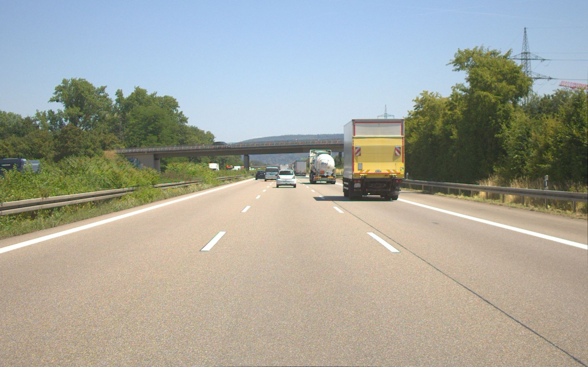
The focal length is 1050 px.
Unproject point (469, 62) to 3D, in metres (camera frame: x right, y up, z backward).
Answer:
(11.89, 7.78, -70.21)

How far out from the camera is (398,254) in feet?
61.4

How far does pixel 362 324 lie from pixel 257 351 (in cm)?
185

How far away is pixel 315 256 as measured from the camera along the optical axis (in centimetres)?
1823

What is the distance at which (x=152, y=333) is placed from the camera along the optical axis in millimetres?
9663

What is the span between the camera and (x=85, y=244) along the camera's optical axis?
20387mm

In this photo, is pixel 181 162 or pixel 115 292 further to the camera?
pixel 181 162

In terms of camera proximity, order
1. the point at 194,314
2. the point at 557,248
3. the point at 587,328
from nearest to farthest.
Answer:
the point at 587,328
the point at 194,314
the point at 557,248

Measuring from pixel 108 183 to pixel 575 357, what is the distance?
115 feet

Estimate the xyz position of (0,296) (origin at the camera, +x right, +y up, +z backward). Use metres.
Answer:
(-3.41, -1.35, -12.24)

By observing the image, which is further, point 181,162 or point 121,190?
point 181,162

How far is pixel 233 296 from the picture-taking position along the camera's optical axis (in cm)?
1239

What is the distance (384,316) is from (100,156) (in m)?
36.8

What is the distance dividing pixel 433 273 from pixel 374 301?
11.4 ft

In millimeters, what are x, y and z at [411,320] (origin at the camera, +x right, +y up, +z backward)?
(1199, -1401, -10500)

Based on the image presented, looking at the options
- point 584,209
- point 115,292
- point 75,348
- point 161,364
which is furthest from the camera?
point 584,209

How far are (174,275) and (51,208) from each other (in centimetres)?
1449

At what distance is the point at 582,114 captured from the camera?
1816 inches

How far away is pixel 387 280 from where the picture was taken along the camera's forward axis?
14.2 metres

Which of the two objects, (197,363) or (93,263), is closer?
(197,363)

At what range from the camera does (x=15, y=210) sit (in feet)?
80.6

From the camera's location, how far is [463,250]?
19.6 metres

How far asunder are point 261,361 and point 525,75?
194 ft
